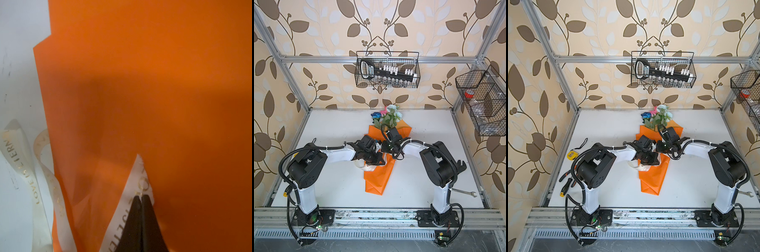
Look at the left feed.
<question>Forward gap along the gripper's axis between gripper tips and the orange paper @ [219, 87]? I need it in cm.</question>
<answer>1.4 cm</answer>
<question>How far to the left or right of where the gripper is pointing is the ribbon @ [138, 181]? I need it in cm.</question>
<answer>left by 0.1 cm</answer>
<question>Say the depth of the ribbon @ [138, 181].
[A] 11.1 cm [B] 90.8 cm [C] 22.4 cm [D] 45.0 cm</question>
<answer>A</answer>
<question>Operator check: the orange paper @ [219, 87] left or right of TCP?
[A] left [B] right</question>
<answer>B</answer>
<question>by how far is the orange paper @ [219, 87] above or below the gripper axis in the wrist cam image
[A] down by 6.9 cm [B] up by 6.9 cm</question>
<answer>B</answer>
